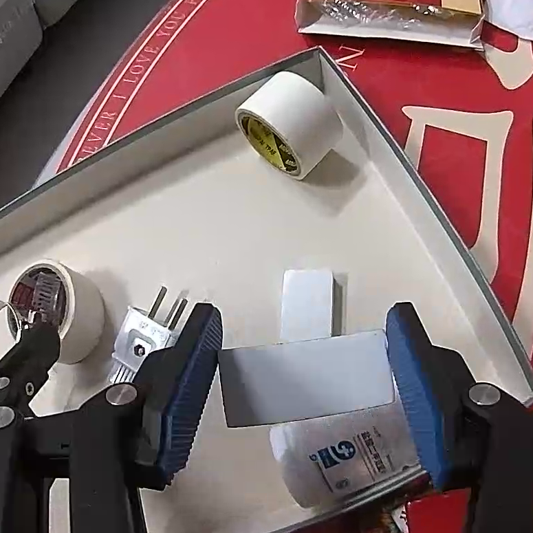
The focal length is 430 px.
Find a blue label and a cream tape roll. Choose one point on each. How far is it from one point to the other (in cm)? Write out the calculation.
Blue label: pixel (342, 457), depth ≈ 13.4 cm
Cream tape roll: pixel (294, 126), depth ≈ 19.0 cm
Gap in the image plane ≈ 12.8 cm
Depth gap = 19.0 − 13.4 = 5.6 cm
Distance = √(gap in the image plane² + depth gap²) = √(12.8² + 5.6²) = 14.0 cm
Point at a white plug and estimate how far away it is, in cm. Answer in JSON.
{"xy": [146, 336], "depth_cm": 18.0}
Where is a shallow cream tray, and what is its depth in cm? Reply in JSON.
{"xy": [177, 175], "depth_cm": 23.7}
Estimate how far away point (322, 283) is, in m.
0.19
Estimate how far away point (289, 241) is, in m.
0.21
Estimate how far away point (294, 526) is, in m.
0.13
